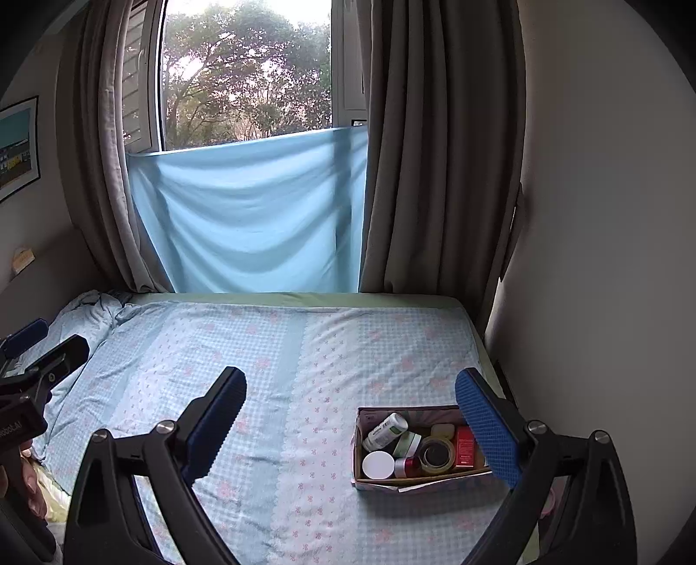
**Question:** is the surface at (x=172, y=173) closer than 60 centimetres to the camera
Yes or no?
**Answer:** No.

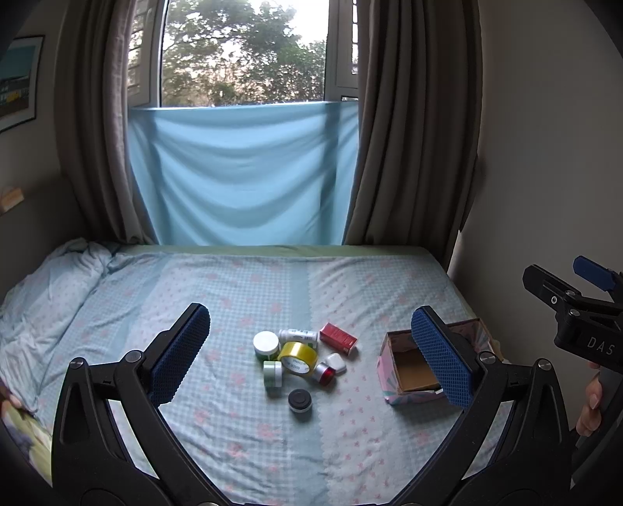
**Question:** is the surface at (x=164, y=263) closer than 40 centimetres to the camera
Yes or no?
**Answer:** No.

